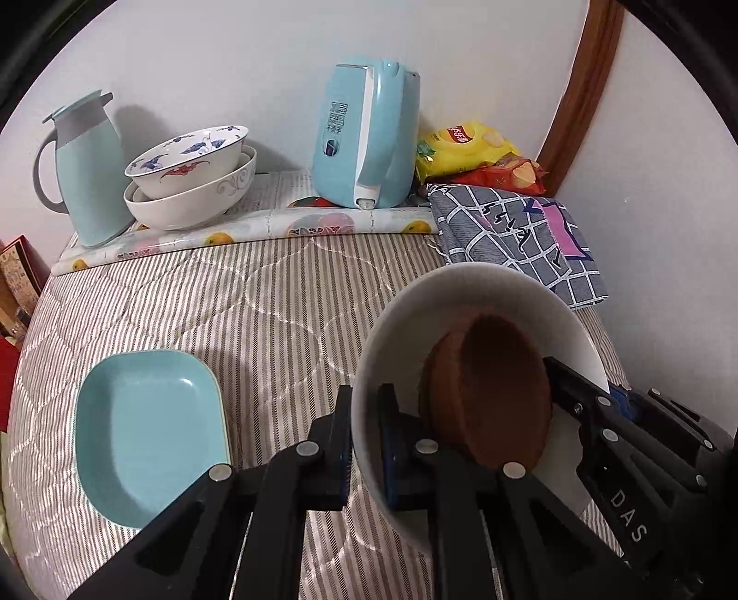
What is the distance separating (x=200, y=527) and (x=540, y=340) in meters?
0.157

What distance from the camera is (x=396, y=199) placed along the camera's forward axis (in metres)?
0.364

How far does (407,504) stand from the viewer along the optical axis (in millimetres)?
64

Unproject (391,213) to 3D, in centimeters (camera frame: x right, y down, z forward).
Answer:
(3.3, -13.2, 33.3)

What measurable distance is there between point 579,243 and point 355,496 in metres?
0.461

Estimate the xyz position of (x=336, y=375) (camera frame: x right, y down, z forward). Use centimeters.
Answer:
(-2.4, 4.7, 24.2)

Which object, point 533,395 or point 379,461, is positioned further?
point 533,395

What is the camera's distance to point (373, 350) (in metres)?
0.093

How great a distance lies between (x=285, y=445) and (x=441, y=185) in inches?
13.29

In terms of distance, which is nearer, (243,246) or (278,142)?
(243,246)

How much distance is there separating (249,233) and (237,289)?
7.3 centimetres

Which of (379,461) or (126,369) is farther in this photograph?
(126,369)

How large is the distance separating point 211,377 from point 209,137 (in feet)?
1.246

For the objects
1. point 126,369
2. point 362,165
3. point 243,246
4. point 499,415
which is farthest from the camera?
point 243,246

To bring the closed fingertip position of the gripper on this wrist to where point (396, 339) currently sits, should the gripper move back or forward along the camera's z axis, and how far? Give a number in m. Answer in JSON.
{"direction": "back", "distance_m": 0.021}

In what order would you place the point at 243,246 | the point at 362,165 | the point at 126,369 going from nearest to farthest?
the point at 126,369, the point at 362,165, the point at 243,246

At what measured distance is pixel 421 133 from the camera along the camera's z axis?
413 millimetres

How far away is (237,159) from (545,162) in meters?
0.611

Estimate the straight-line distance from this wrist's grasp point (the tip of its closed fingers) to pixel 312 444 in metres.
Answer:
0.055

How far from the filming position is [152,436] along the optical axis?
0.171 metres

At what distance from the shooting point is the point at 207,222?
305 mm

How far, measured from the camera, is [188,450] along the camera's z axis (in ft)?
0.575

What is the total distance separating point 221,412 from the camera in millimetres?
176

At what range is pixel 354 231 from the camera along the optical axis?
333 millimetres

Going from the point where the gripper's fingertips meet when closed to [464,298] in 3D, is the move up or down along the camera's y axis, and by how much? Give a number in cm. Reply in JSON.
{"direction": "up", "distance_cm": 4.5}

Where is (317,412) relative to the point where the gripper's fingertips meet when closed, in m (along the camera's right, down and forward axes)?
(-0.038, 0.040, 0.092)

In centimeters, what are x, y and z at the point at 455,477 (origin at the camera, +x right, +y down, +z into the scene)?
(2.4, 4.1, 6.3)
